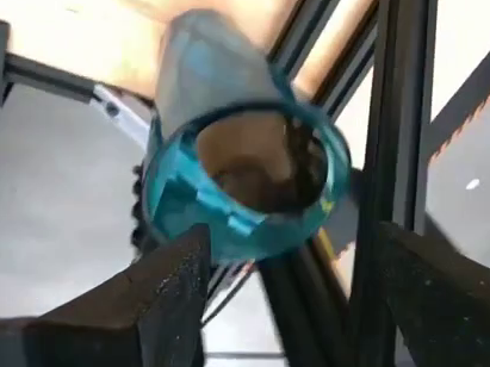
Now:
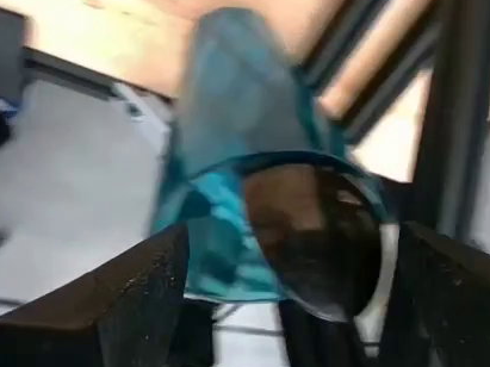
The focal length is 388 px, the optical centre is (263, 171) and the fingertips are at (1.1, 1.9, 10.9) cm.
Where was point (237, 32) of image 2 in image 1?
[208, 26]
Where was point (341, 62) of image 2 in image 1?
[304, 55]
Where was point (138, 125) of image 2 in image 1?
[118, 123]
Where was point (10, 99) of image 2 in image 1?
out of view
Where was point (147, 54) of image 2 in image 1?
[124, 54]
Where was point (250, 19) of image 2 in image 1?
[219, 17]
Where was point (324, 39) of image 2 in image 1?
[287, 35]
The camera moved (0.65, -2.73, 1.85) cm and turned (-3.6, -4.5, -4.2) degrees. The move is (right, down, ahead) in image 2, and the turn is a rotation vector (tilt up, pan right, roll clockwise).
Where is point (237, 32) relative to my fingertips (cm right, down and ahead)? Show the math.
In image 1: (208, 26)
Lens distortion: small
With the camera's turn undone = (208, 26) rotated by (3.6, 4.5, 4.2) degrees = (250, -4)
Parallax in y = -4 - 32 = -36 px
Pixels from centre = -4 - 171 = -175 px
Depth = (focal length * move down - pixels from centre * move ahead) / parallax = (388 * (-2.73) - (-175) * 1.85) / (-36) = (-1059.24 - (-323.75)) / (-36) = -735.49 / (-36) = 20.4 cm
Right of the camera = (x - centre x) * depth / focal length = (237 - 263) * 20.4 / 388 = -1.4 cm
Down from the camera = (y - centre y) * depth / focal length = (32 - 171) * 20.4 / 388 = -7.3 cm
Offset = (right, down, depth) - fingertips = (-1.4, -7.3, 20.4) - (1.1, 1.9, 10.9) = (-2.5, -9.2, 9.5) cm
Between the fingers? no
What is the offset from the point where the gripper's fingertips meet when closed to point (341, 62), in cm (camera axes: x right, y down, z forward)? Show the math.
In image 1: (304, 55)
Lens distortion: small
With the camera's turn undone = (304, 55) rotated by (3.6, 4.5, 4.2) degrees = (346, 31)
Parallax in y = 31 - 62 = -31 px
Pixels from centre = 31 - 171 = -140 px
Depth = (focal length * move down - pixels from centre * move ahead) / parallax = (388 * (-2.73) - (-140) * 1.85) / (-31) = (-1059.24 - (-259)) / (-31) = -800.24 / (-31) = 25.8 cm
Right of the camera = (x - centre x) * depth / focal length = (341 - 263) * 25.8 / 388 = 5.2 cm
Down from the camera = (y - centre y) * depth / focal length = (62 - 171) * 25.8 / 388 = -7.2 cm
Offset = (right, down, depth) - fingertips = (5.2, -7.2, 25.8) - (1.1, 1.9, 10.9) = (4.1, -9.1, 14.9) cm
Between the fingers? no
